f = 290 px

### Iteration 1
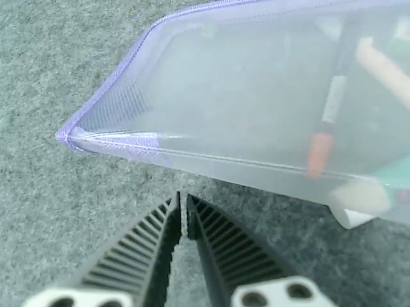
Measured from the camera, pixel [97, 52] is 22.2 centimeters away.
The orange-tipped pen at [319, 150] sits 16.0 centimeters from the camera.
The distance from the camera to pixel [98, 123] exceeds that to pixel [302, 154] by 3.3 centimeters.

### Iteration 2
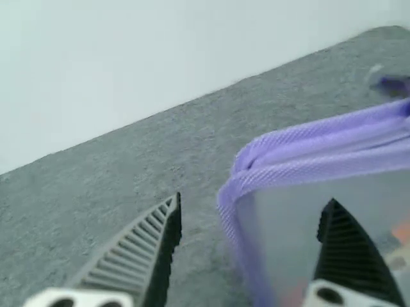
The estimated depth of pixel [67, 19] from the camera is 44.1 centimeters.
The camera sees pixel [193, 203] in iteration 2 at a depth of 39.3 centimeters.
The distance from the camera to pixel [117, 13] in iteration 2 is 46.6 centimeters.
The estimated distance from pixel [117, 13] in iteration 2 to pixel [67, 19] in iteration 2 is 7.5 centimeters.
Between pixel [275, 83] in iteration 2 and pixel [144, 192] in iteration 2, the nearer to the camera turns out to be pixel [144, 192] in iteration 2.
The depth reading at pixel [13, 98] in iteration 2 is 46.2 centimeters.
